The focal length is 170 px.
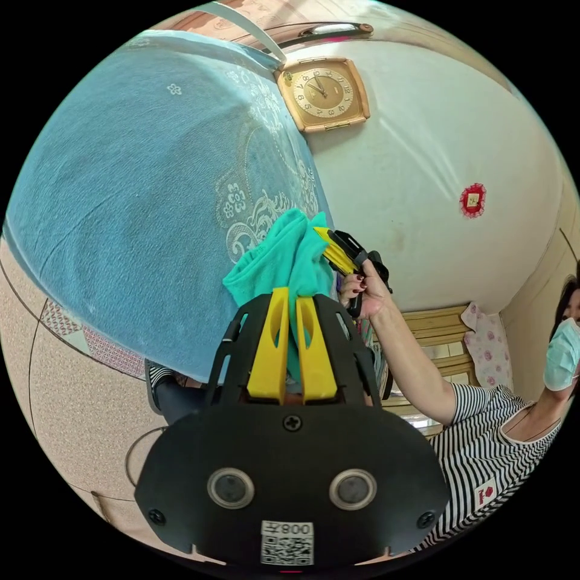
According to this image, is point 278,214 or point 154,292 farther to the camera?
point 278,214

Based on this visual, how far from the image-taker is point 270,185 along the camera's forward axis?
334 millimetres

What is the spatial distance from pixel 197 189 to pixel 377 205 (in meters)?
1.243

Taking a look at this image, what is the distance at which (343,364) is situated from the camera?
7.1 centimetres

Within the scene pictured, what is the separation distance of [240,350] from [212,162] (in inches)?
9.13

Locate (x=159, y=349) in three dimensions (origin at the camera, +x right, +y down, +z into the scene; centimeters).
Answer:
(-12.5, 5.2, 12.6)

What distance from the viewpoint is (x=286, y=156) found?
0.441 metres

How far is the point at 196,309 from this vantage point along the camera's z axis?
0.151 m

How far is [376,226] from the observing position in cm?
116.8

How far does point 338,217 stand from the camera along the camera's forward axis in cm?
116.9

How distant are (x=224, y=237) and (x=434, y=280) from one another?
6.959ft

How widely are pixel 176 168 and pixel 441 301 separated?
2.737m

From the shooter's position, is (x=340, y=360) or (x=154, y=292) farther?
(x=154, y=292)

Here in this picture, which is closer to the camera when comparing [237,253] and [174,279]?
[174,279]

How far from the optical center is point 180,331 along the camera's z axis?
0.138m

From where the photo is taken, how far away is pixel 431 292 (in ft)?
5.505

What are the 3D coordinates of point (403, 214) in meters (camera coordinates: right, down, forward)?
(0.832, -0.596, 1.027)
